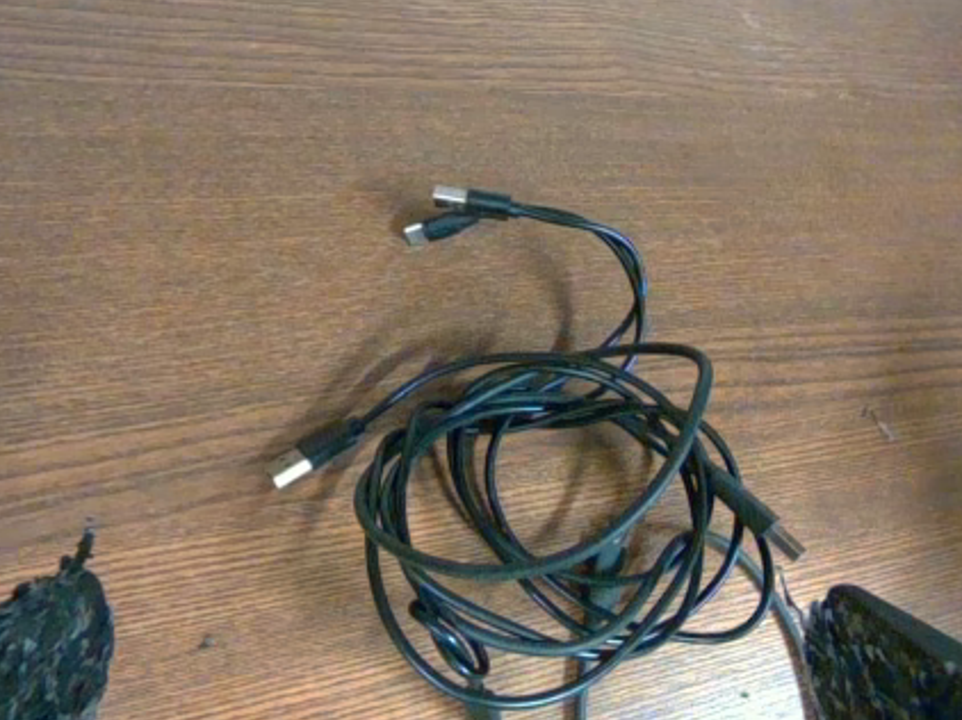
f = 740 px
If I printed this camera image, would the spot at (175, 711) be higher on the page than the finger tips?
no
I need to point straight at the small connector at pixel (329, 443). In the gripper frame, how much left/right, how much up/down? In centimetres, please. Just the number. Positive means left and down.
[4.8, 6.1]
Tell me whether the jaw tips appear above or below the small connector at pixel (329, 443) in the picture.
below
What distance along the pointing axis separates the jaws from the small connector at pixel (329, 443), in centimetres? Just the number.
13.6
